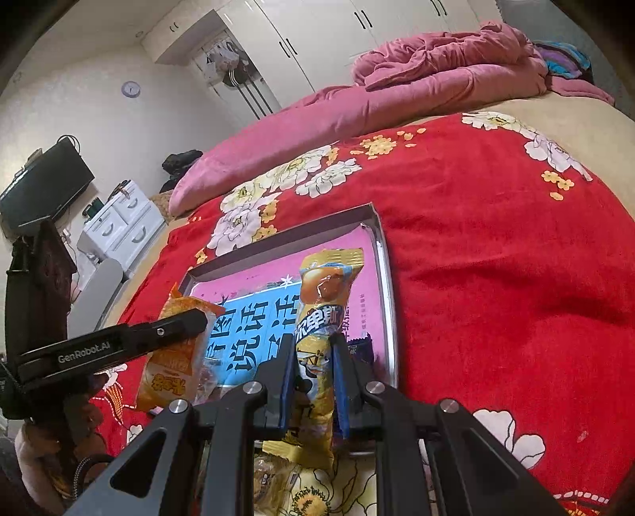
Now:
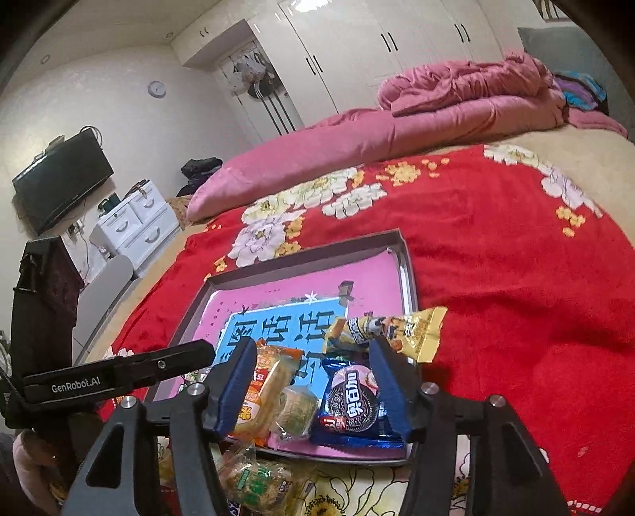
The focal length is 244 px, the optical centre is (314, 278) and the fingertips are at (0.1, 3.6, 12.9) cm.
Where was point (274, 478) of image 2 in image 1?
[256, 471]
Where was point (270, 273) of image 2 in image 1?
[246, 259]
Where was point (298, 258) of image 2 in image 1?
[272, 242]
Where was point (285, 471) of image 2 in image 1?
[266, 464]
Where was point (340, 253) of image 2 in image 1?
[313, 232]
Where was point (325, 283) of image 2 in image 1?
[300, 265]
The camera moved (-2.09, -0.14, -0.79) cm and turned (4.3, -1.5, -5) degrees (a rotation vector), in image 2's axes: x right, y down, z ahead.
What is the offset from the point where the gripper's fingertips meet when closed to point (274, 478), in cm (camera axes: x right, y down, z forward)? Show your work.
In image 1: (256, 471)
Lens distortion: too large to triangulate
Depth by eye ≈ 12.2 cm
Right of the camera ≈ -2.7 cm
Down from the camera ≈ 13.5 cm
Offset = (right, down, depth) - fingertips = (-2.7, 13.5, 12.2) - (0.1, 3.6, 12.9) = (-2.8, 9.9, -0.7) cm
Between the fingers? no
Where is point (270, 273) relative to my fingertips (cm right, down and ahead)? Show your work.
In image 1: (246, 259)
Lens distortion: too large to triangulate
Depth by eye ≈ 33.7 cm
Right of the camera = (x - centre x) × depth / focal length = (270 - 314) × 33.7 / 244 = -6.1 cm
Down from the camera = (y - centre y) × depth / focal length = (273 - 278) × 33.7 / 244 = -0.7 cm
Offset = (right, down, depth) - fingertips = (-6.1, -0.7, 33.7) - (0.1, 3.6, 12.9) = (-6.2, -4.3, 20.8) cm
Between the fingers? no
